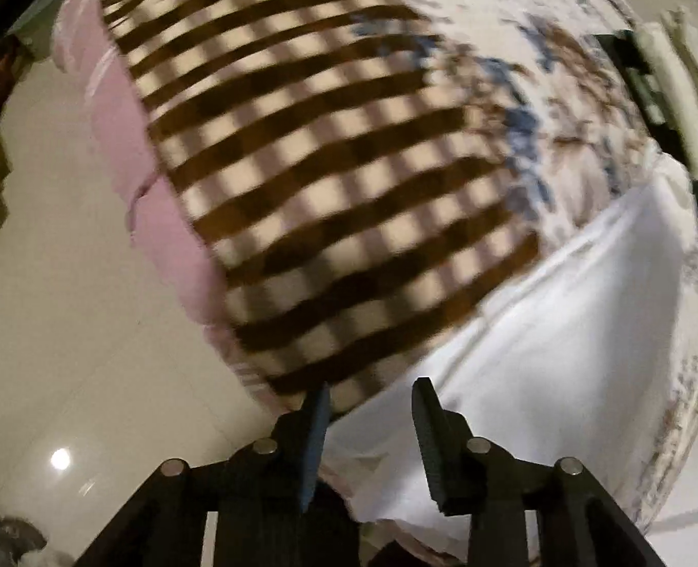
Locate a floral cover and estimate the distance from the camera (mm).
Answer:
(560, 89), 206 mm

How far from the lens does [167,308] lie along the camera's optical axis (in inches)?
20.49

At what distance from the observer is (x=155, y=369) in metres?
0.51

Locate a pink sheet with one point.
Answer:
(125, 135)

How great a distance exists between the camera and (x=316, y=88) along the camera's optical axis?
13.7 cm

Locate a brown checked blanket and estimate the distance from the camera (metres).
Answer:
[325,181], 0.140 metres

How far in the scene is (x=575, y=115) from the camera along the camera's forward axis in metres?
0.21

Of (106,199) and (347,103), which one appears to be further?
(106,199)

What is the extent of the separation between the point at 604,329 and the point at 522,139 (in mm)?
162

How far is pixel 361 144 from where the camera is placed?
144mm

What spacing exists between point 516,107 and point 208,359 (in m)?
0.59

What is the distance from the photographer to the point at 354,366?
0.15 metres

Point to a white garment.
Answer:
(560, 325)

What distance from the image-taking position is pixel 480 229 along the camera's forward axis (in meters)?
0.17

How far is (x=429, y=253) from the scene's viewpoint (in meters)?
0.16

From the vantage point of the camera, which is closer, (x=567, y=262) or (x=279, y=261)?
(x=279, y=261)

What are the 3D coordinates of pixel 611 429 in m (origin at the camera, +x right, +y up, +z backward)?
(0.252, -0.137, -0.199)

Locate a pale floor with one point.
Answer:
[58,314]

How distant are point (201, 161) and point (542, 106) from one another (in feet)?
0.81

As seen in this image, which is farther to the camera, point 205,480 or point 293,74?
point 293,74

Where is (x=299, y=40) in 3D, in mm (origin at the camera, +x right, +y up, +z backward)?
(-29, 133, -133)

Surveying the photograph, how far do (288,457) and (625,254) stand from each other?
1.050 ft
